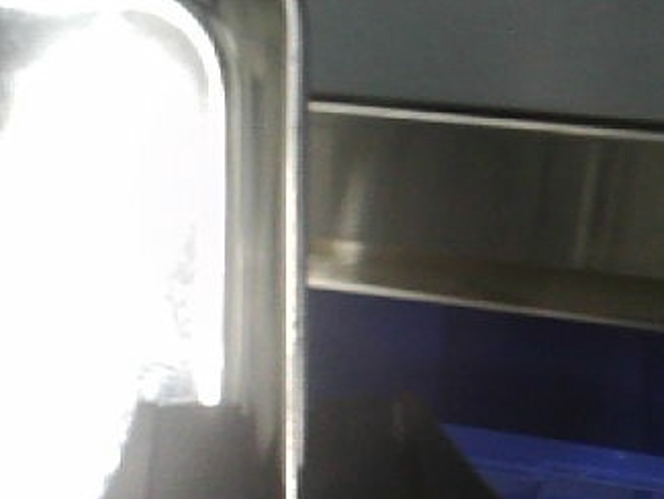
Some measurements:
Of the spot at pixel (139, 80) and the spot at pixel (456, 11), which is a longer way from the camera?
the spot at pixel (456, 11)
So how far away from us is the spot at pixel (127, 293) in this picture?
151 mm
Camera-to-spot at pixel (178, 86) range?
161 mm
